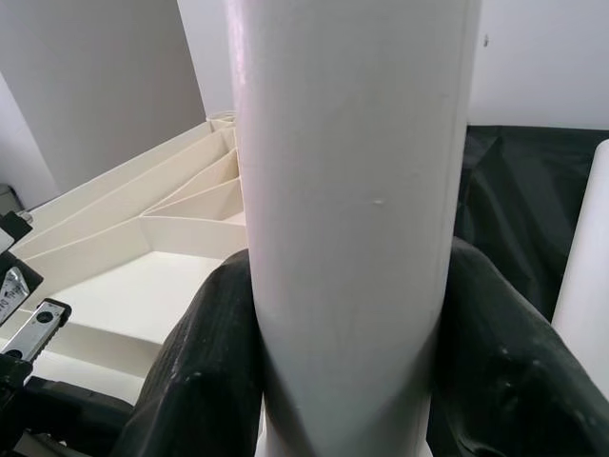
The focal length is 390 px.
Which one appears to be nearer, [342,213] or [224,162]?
[342,213]

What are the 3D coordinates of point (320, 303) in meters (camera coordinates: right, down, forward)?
(0.002, 0.012, 0.058)

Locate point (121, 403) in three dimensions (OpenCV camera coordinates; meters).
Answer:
(-0.088, 0.085, 0.180)

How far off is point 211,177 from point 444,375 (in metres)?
0.357

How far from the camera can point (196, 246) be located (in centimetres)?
29.7

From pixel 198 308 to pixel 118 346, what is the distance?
21.1 cm

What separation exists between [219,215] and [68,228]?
0.391 ft

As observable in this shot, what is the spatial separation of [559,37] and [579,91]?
58mm

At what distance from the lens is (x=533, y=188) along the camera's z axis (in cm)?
34.8

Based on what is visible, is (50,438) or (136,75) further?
(136,75)

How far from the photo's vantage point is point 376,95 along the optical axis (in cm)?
5.3

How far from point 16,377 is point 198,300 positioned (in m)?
0.148

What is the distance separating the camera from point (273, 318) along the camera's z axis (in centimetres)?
6.3

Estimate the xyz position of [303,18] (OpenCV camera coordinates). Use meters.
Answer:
(-0.001, -0.027, 0.052)

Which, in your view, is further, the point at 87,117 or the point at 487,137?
the point at 87,117

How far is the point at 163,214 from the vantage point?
32.3cm

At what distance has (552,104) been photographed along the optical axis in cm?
40.8

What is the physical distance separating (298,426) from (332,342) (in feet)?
0.064

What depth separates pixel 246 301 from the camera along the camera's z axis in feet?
0.214

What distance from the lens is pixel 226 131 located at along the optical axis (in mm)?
519

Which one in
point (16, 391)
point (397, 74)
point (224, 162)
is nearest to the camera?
point (397, 74)

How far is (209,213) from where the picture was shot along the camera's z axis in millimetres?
339

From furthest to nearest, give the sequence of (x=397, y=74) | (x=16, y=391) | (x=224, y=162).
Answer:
(x=224, y=162) > (x=16, y=391) > (x=397, y=74)
